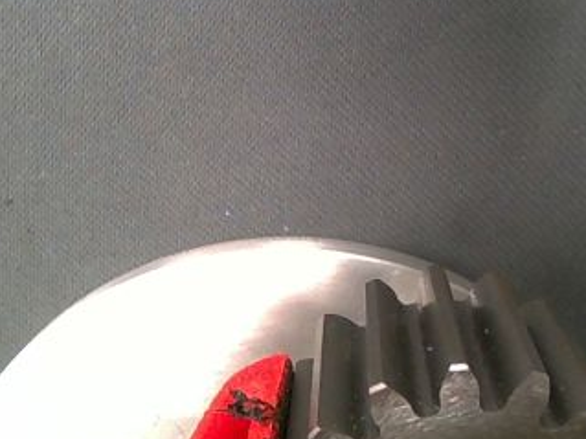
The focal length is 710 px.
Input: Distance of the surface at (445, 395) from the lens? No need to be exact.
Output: 7 centimeters
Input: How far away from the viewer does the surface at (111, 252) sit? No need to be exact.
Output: 14 centimeters
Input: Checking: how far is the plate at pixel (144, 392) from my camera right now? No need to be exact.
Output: 14 centimeters
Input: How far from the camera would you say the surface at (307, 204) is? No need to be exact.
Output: 14 centimeters
